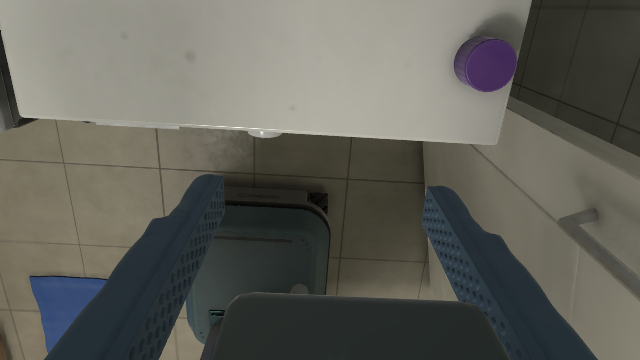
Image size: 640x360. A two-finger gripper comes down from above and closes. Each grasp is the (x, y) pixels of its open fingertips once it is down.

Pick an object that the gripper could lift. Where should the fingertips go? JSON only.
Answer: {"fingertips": [[465, 94], [496, 28]]}

